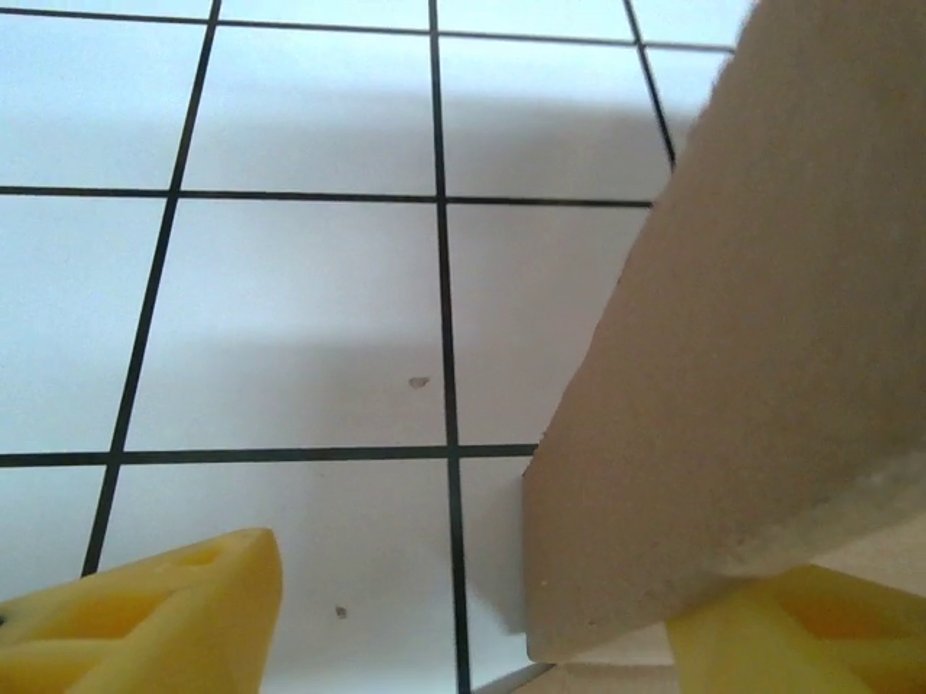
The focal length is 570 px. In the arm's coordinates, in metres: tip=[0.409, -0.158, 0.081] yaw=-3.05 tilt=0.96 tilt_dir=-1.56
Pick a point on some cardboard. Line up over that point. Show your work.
Cardboard: at (738, 433)
Where the gripper would land: (436, 599)
Gap right in the image: about 0.023 m
Gap up in the image: about 0.005 m
Image right, in the arm's axes = (cos(yaw), sin(yaw)) = (cos(-3.05), sin(-3.05)) = (-0.996, -0.091)
Image up, in the arm's axes = (-sin(yaw), cos(yaw)) = (0.091, -0.996)
Move = gap right * image right + gap up * image up = 0.023 * (-0.996, -0.091) + 0.005 * (0.091, -0.996) = (-0.022, -0.007) m
New position = tip + move = (0.409, -0.158) + (-0.022, -0.007) = (0.387, -0.165) m
Length of the move = sqrt((-0.022)^2 + (-0.007)^2) = 0.023 m
Already lined up (within 0.02 m)? 0.023 >= 0.02, so no
